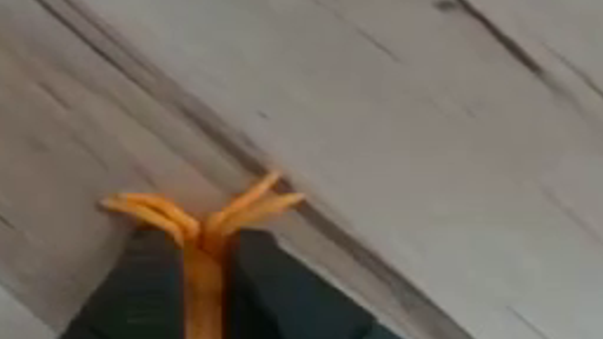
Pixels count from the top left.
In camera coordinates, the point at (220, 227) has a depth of 96 mm.
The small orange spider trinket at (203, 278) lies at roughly 96 mm from the camera.
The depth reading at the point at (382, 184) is 98 mm.
